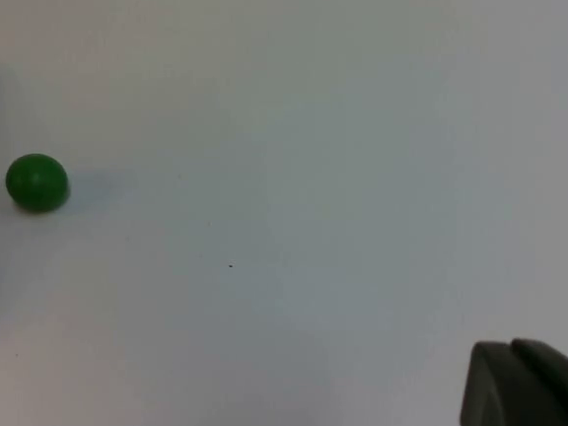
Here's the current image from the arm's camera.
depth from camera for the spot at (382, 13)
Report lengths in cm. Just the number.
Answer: 60.3
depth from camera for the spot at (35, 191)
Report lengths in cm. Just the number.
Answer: 45.6
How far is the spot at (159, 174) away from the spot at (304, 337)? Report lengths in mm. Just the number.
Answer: 189
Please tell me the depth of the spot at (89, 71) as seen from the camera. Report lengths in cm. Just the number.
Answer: 57.7
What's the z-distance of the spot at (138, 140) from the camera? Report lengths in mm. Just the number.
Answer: 521
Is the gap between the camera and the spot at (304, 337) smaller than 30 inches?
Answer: yes
